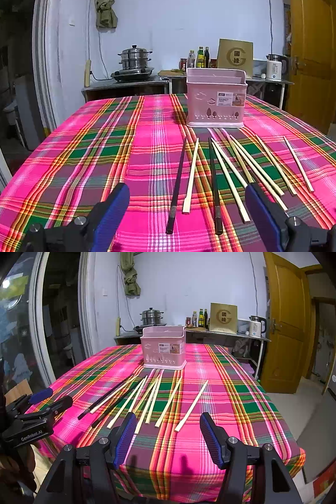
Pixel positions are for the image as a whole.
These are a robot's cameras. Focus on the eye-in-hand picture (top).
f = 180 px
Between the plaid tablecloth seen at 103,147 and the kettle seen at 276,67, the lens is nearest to the plaid tablecloth.
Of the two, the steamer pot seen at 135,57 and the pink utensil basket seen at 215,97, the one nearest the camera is the pink utensil basket.
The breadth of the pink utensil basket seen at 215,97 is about 14 centimetres.
